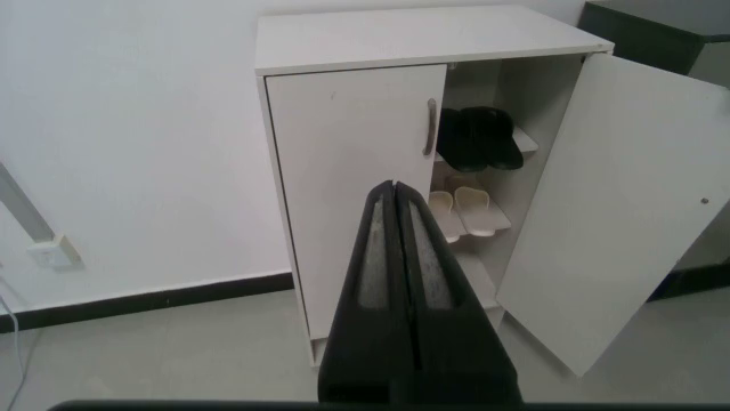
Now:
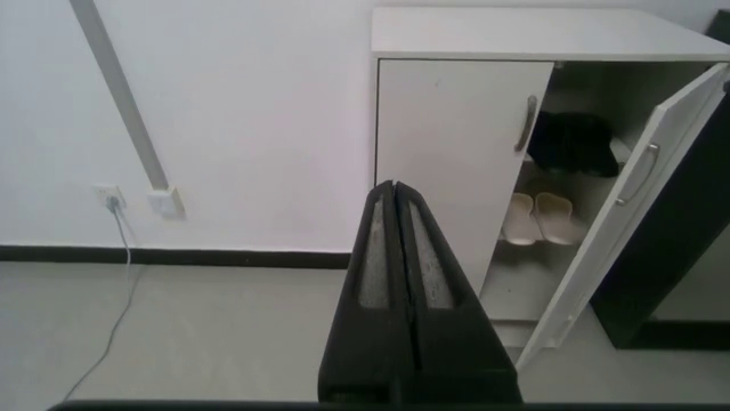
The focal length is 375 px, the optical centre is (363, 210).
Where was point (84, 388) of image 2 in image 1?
out of view
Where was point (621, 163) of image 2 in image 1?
[525, 153]
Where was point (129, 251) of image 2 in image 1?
[15, 317]
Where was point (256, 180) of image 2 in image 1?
[160, 215]
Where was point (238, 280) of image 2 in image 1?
[159, 325]
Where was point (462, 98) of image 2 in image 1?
[362, 109]
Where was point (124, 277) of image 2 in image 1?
[13, 349]
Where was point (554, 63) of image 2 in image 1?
[447, 65]
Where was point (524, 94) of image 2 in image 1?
[423, 98]
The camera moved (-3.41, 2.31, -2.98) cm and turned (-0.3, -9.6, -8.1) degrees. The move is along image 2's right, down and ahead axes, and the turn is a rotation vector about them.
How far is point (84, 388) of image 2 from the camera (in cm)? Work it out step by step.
Match in image 1: out of view, so can't triangulate
Depth by eye ≈ 79.3 cm
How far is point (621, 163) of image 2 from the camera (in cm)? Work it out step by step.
Match in image 1: (525, 153)
Lens distortion: small
Corrected for the turn = (525, 153) rotated by (0.3, 9.6, 8.1) degrees = (614, 176)
Shift in y = 176 - 163 = 13 px
Pixels from centre = 176 - 210 = -34 px
Depth = (focal length * move down - pixels from centre * move ahead) / shift = (375 * 2.31 - (-34) * (-2.98)) / 13 = (866.25 - 101.32) / 13 = 764.93 / 13 = 58.8 cm
